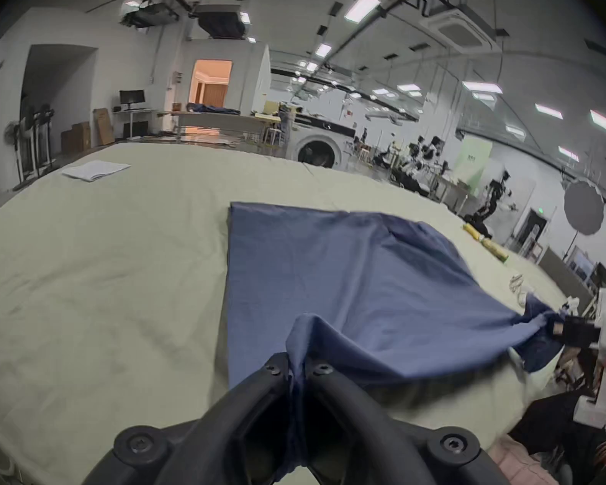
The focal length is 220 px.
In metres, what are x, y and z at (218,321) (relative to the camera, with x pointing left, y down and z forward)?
(0.086, 0.079, 0.199)

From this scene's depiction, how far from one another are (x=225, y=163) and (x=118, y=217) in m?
0.464

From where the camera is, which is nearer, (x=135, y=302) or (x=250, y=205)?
(x=135, y=302)

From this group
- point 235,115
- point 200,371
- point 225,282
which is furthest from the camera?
point 235,115

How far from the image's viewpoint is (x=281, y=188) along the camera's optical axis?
0.585 metres

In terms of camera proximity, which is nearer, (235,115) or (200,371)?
(200,371)

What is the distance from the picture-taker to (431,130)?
18.917 ft

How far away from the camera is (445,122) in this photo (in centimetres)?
558.0

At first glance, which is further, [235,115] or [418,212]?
[235,115]

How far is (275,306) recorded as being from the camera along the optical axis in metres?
0.227

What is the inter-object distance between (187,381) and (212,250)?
186 millimetres

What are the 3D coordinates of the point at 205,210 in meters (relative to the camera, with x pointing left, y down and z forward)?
(0.181, -0.061, 0.376)

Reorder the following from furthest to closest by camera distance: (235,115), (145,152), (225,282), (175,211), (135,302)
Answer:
(235,115)
(145,152)
(175,211)
(225,282)
(135,302)

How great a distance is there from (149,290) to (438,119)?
26.911 ft

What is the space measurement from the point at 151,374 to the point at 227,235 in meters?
0.234

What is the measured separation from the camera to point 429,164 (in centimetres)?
437.6

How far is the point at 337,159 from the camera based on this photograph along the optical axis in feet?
6.591

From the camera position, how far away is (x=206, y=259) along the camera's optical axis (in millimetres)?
270

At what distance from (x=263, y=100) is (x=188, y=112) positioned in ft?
19.802

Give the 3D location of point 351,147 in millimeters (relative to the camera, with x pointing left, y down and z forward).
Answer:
(-465, -915, 1941)

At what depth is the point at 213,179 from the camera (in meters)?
0.525

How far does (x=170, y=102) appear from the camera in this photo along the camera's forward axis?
463.7 cm

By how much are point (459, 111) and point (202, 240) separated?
28.679 ft
